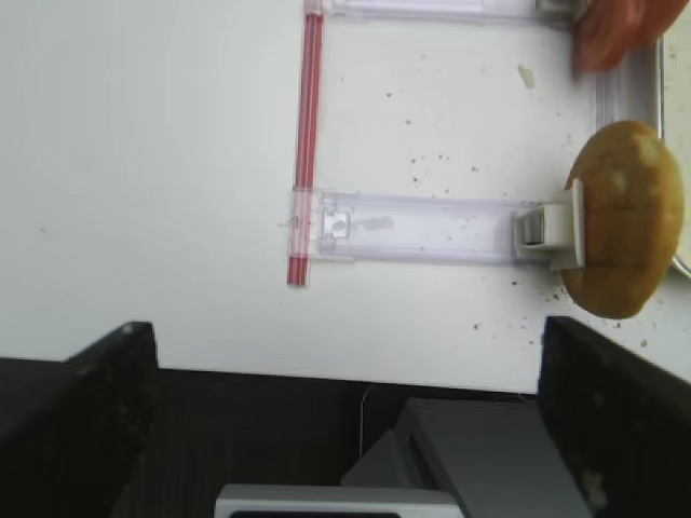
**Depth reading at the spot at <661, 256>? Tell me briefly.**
Looks like 203 millimetres.

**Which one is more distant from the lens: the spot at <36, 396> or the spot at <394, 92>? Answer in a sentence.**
The spot at <394, 92> sits farther back.

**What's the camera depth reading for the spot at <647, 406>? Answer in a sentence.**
It's about 82 millimetres away.

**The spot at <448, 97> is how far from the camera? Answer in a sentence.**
I'd say 302 millimetres.

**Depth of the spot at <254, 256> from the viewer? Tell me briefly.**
About 292 millimetres.

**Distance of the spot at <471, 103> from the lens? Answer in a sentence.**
The depth is 302 millimetres.

